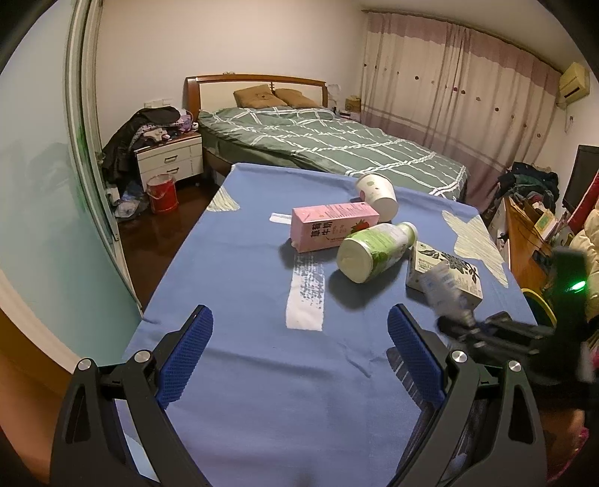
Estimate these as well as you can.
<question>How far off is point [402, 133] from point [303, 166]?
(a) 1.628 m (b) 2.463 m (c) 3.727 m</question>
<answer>b</answer>
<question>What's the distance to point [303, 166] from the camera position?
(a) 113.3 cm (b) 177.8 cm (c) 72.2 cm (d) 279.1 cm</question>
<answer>a</answer>
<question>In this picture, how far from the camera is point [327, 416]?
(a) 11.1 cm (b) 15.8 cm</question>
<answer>b</answer>
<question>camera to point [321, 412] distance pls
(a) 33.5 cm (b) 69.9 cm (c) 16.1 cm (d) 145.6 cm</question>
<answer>c</answer>
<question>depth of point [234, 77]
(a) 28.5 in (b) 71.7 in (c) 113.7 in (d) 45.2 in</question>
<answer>b</answer>
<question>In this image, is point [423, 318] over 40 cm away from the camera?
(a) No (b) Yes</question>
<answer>a</answer>
